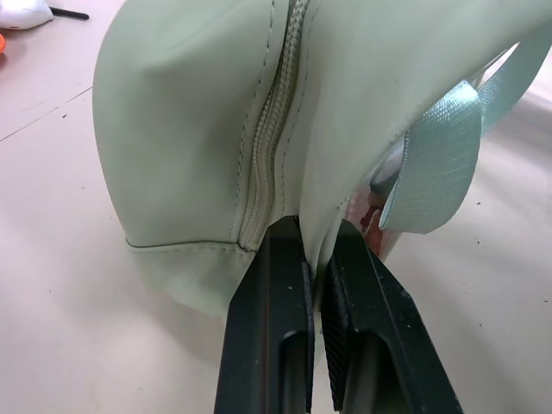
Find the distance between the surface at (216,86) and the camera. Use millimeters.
83
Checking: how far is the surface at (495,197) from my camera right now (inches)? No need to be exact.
10
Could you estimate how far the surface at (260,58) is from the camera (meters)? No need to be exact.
0.08
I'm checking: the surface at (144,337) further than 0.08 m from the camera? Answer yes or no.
yes
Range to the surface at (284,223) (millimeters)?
78
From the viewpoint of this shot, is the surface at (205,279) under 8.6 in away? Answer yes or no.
yes
